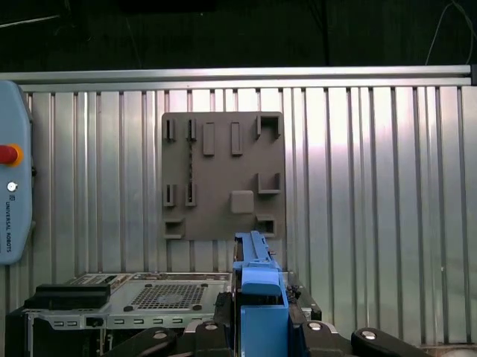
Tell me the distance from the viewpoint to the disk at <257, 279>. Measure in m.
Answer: 0.135 m
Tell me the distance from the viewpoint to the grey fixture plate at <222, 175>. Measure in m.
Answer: 0.497 m
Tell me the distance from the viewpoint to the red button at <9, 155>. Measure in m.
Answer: 0.443 m
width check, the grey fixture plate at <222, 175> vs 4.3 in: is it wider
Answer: yes
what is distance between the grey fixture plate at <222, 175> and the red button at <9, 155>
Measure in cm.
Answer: 32.7 cm
